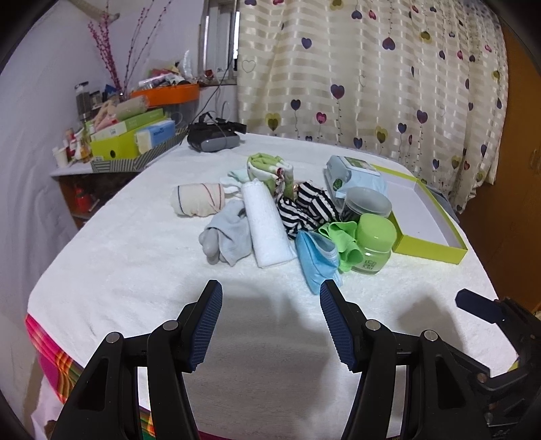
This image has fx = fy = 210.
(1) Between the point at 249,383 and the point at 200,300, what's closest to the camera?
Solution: The point at 200,300.
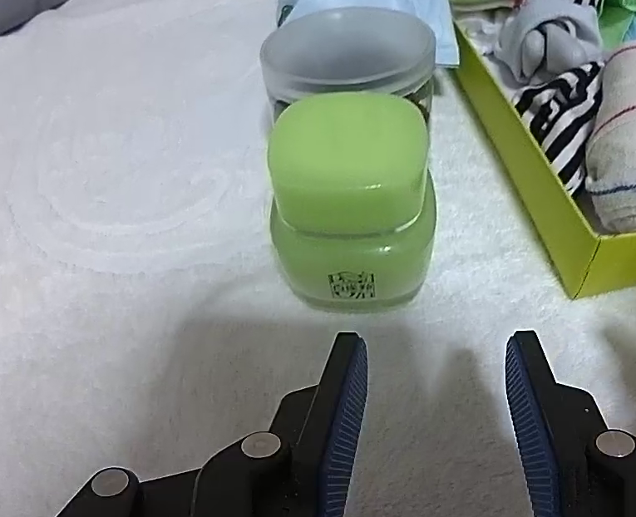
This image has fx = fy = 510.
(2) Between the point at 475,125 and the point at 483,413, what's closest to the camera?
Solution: The point at 483,413.
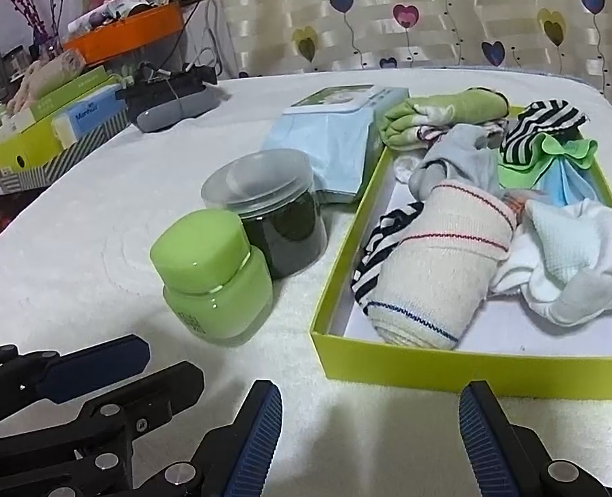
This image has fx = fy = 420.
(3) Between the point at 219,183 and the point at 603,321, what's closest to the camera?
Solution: The point at 603,321.
